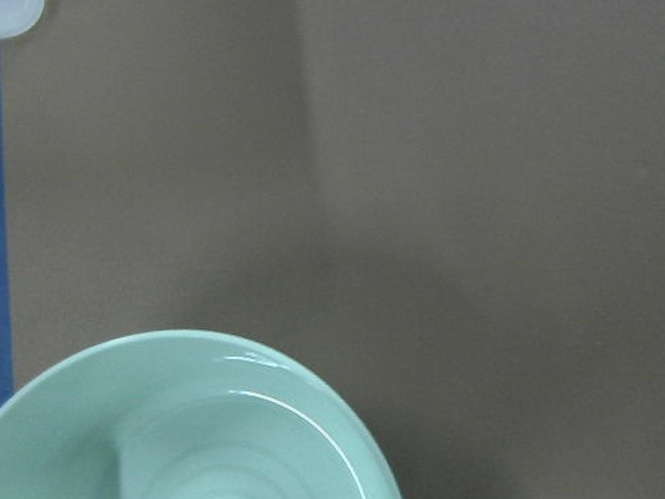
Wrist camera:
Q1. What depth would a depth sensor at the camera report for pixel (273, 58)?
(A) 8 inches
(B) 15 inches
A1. A

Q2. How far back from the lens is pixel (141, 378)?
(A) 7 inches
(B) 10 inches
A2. A

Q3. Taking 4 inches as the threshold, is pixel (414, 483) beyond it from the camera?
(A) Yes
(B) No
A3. A

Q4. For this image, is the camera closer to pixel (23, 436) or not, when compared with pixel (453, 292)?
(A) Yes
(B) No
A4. A

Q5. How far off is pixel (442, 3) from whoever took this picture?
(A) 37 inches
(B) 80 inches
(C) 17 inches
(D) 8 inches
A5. D

